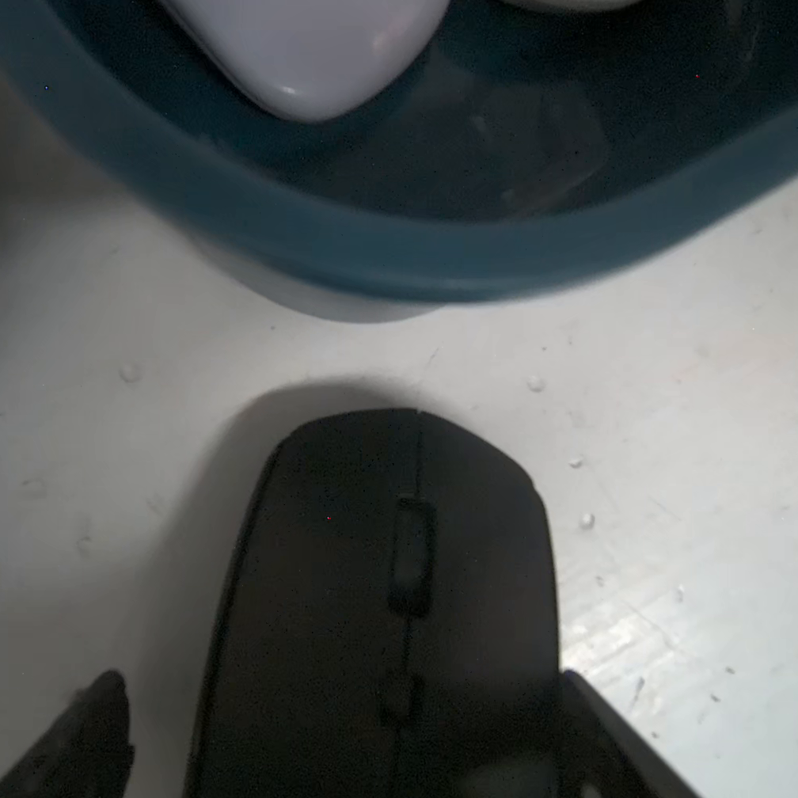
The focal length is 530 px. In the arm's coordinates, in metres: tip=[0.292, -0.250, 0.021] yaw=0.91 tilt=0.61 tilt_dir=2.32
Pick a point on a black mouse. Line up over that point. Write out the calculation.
Black mouse: pixel (371, 758)
Where the gripper would land: (333, 694)
Gap right in the picture ≈ 0.003 m
Gap up in the picture ≈ 0.000 m
Picture right, in the arm's axes = (cos(yaw), sin(yaw)) = (cos(0.91), sin(0.91)) = (0.614, 0.790)
Picture up, in the arm's axes = (-sin(yaw), cos(yaw)) = (-0.790, 0.614)
Move = gap right · picture right + gap up · picture up = 0.003 · (0.614, 0.790) + 0.000 · (-0.790, 0.614) = (0.002, 0.002) m
Target = tip + move = (0.292, -0.250) + (0.002, 0.002) = (0.294, -0.248) m
Distance to move = √(0.002² + 0.002²) = 0.003 m
Lined up before moving (within 0.02 m)? 0.003 < 0.02, so yes
